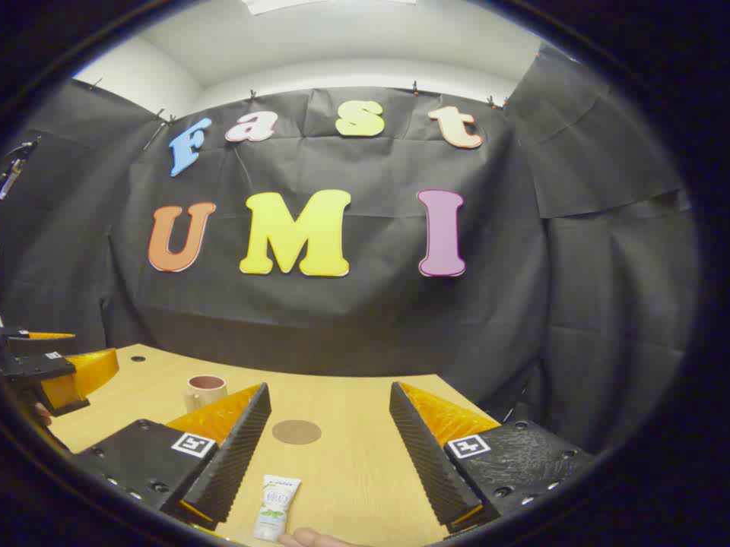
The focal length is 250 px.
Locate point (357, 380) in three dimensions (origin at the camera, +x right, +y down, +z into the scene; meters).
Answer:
(-0.014, 0.353, 0.653)

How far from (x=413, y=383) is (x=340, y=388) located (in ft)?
0.70

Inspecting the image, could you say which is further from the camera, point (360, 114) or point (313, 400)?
point (360, 114)

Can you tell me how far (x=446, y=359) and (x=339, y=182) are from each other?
29.13 inches

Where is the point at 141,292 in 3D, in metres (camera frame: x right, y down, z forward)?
(-0.872, 0.076, 0.653)

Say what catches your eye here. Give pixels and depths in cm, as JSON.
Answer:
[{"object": "coaster", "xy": [296, 431], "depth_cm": 36.4}]

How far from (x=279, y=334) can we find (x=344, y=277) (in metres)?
0.28

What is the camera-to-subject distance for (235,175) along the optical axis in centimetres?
76.6

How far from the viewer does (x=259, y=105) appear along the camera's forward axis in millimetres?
824

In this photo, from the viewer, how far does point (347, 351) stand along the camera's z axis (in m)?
0.69

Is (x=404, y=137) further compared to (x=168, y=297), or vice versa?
(x=404, y=137)

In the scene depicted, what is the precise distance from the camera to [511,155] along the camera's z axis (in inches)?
30.43

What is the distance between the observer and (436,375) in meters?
0.69

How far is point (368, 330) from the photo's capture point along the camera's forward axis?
69.7cm

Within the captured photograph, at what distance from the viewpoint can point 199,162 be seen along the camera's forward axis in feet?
2.53

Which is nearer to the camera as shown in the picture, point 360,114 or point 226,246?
point 226,246

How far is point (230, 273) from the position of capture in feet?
2.29

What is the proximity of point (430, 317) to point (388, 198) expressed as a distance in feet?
1.45
